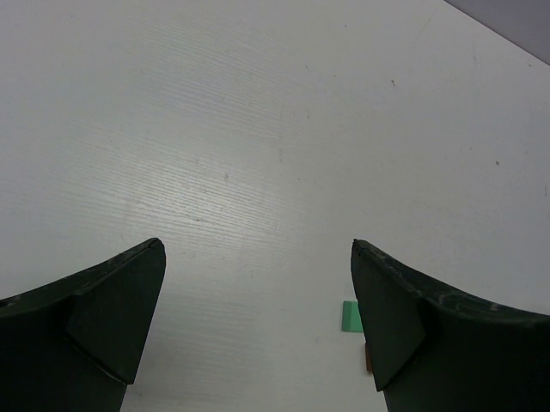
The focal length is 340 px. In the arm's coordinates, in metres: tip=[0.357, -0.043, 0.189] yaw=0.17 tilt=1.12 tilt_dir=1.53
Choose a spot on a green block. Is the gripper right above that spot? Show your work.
Green block: at (352, 324)
Going straight down, the gripper lands at: (187, 261)
Error right in the image ≈ 0.171 m
Error up in the image ≈ -0.063 m
Image right, in the arm's axes = (cos(yaw), sin(yaw)) = (cos(0.17), sin(0.17)) = (0.986, 0.169)
Image up, in the arm's axes = (-sin(yaw), cos(yaw)) = (-0.169, 0.986)
Move = error right × image right + error up × image up = 0.171 × (0.986, 0.169) + (-0.063) × (-0.169, 0.986) = (0.179, -0.033) m
Goal = tip + move = (0.357, -0.043) + (0.179, -0.033) = (0.536, -0.076) m
Distance to move = √(0.179² + (-0.033)²) = 0.182 m
Lined up (within 0.02 m)? 0.182 ≥ 0.02, so no
